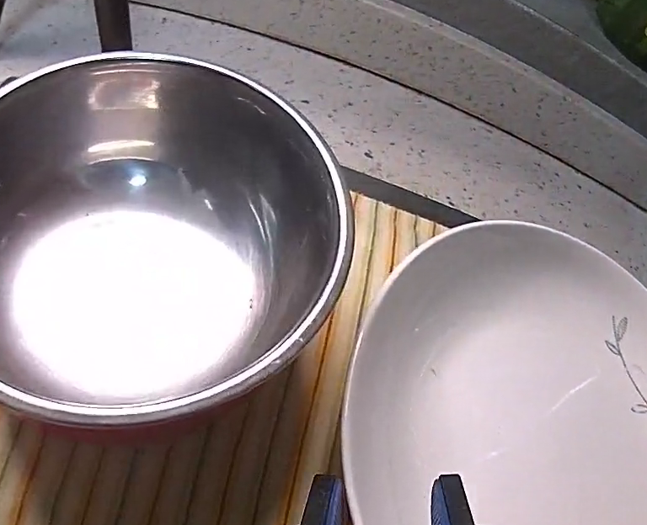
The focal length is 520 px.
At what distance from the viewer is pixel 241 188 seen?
0.451 feet

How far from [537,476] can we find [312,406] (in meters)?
0.076

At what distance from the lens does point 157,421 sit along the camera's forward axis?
0.079 m

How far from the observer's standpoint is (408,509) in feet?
0.399

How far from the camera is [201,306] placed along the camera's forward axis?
134 mm

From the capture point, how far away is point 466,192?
0.257m

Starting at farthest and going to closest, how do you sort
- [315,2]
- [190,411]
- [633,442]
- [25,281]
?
[315,2] > [633,442] > [25,281] > [190,411]

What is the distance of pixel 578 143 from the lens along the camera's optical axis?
11.46 inches

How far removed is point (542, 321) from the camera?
165 millimetres

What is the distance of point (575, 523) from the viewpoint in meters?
0.137

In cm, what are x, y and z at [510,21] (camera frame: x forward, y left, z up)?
(25.1, -9.7, 13.7)

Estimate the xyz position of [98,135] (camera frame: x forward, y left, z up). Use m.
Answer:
(0.132, 0.063, 0.037)

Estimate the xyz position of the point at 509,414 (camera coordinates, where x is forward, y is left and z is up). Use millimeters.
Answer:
(151, -59, -47)

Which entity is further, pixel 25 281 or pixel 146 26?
pixel 146 26

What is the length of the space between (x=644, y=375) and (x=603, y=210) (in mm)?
161

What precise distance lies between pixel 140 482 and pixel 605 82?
0.303 metres

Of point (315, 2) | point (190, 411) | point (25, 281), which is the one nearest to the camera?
point (190, 411)

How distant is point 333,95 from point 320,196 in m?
0.163

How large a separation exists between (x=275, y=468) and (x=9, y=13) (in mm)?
298

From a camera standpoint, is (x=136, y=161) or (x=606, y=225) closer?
(x=136, y=161)

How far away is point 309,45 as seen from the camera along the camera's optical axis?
0.280m

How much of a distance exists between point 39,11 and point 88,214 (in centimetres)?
21.0

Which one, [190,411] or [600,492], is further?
[600,492]
